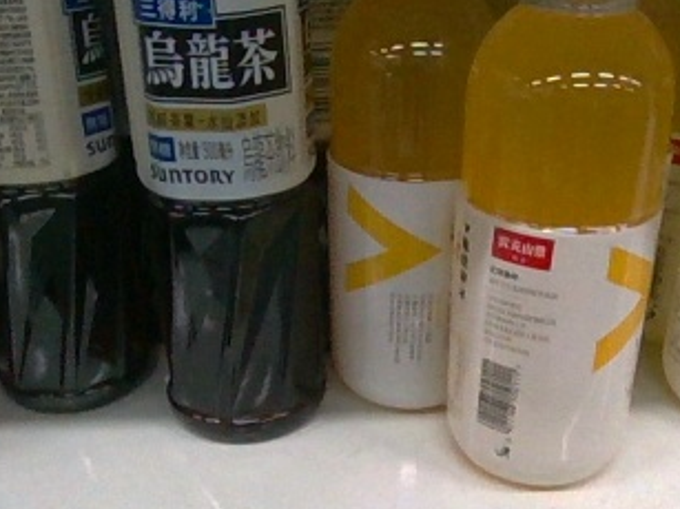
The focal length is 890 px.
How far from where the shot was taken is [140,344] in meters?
0.371

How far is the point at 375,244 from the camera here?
323mm

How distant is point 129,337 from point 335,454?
0.102 meters

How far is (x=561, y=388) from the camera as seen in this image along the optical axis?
288 mm

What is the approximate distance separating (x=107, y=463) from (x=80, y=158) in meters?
0.112

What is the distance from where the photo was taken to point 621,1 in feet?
0.860

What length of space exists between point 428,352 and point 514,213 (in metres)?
0.087

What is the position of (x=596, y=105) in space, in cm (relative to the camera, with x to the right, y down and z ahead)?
(7.4, -4.3, 25.8)

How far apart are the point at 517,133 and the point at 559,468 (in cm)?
11.6

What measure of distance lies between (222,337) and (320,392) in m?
0.051

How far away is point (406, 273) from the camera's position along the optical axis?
0.326 m

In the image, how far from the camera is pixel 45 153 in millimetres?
315

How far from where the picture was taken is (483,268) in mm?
285

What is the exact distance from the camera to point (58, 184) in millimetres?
321

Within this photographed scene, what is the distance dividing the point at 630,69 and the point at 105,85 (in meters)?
0.181

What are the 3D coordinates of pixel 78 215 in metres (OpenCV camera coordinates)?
(-0.095, -0.014, 0.329)

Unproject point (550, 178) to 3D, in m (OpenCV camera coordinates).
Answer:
(0.062, -0.022, 0.264)

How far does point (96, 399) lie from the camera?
0.359 m
